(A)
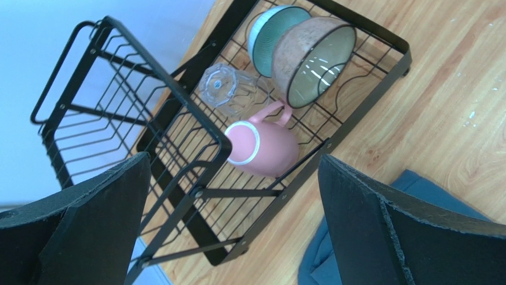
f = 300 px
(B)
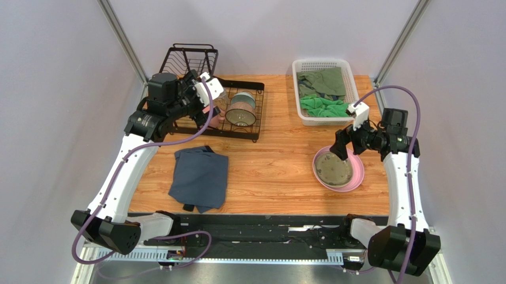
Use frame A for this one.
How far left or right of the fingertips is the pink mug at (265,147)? Maybe 0.04 meters to the right.
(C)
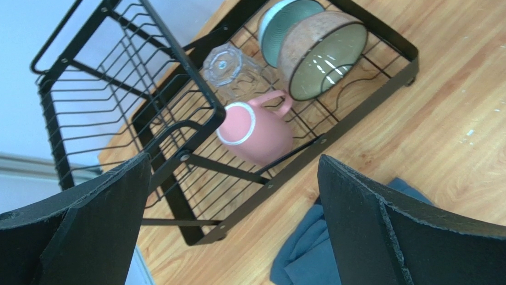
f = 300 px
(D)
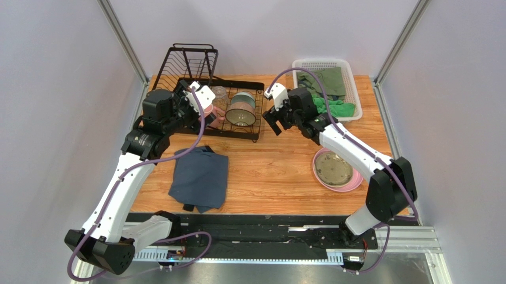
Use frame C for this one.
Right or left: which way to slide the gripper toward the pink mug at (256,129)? Right, no doubt.
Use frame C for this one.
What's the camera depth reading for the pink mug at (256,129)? Estimated at 0.37 meters.
